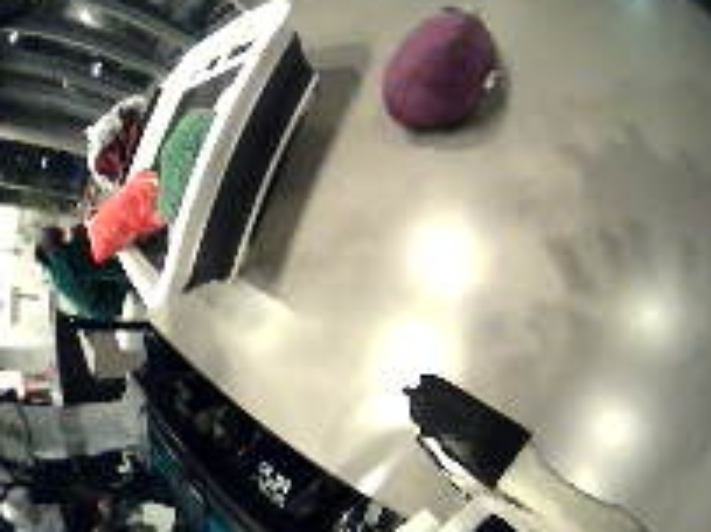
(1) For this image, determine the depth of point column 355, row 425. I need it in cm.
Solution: about 22.7 cm
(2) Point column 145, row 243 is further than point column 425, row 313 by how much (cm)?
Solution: about 17.3 cm
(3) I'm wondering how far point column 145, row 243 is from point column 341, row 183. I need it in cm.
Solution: about 37.3 cm
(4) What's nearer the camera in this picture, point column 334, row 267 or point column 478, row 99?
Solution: point column 478, row 99
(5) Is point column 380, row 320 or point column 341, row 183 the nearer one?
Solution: point column 380, row 320
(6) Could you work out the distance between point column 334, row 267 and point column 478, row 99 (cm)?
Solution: about 20.2 cm
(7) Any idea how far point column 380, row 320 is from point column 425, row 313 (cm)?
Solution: about 4.3 cm
